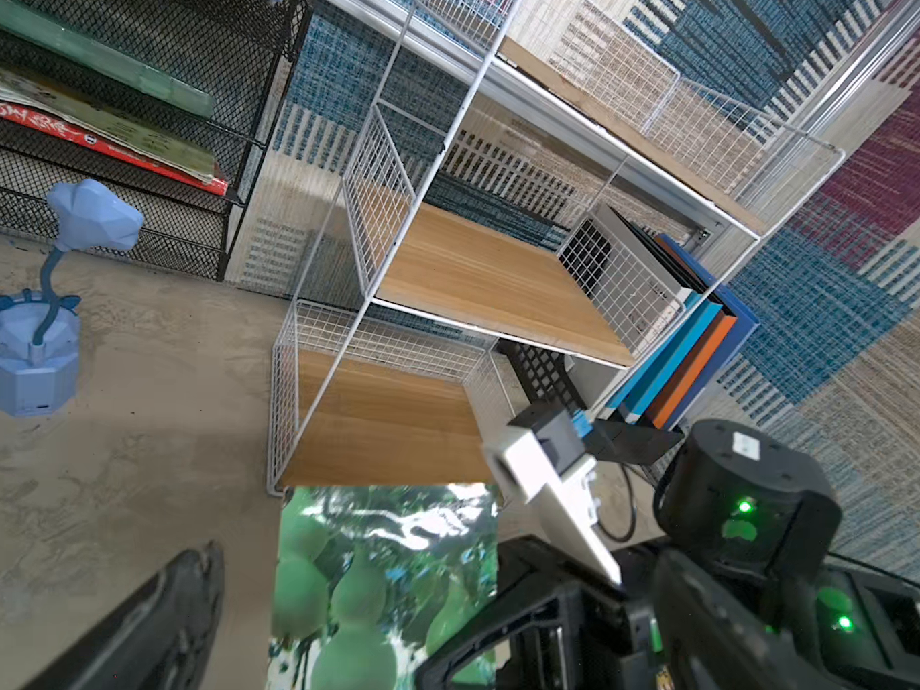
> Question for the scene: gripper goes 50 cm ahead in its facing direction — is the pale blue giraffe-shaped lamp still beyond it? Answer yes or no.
no
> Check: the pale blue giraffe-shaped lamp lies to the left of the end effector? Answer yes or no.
yes
